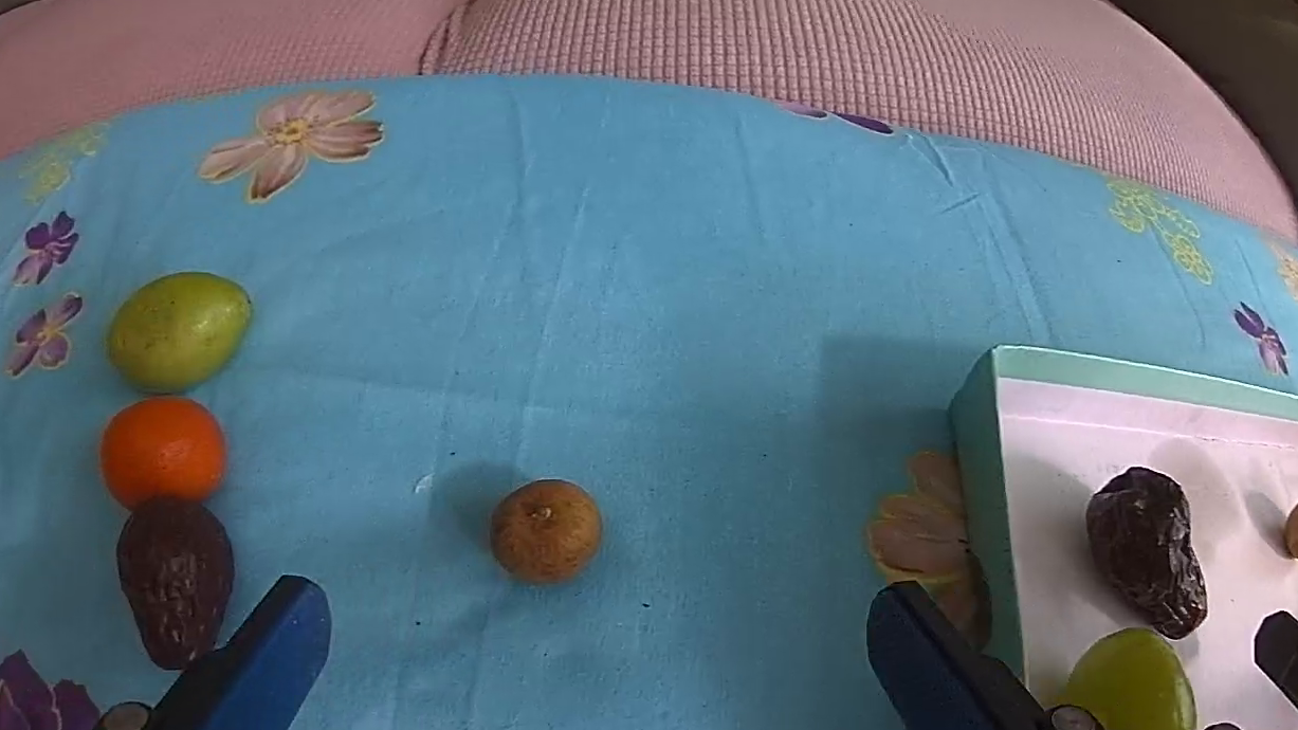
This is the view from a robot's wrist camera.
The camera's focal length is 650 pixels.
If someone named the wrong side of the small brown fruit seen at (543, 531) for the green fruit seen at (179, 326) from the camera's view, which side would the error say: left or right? right
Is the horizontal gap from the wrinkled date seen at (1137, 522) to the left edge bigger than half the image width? yes
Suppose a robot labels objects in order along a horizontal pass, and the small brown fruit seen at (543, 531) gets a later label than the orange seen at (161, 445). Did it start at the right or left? left
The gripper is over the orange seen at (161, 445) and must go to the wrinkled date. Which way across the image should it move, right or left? right
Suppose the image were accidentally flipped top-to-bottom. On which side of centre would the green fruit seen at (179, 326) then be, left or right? left
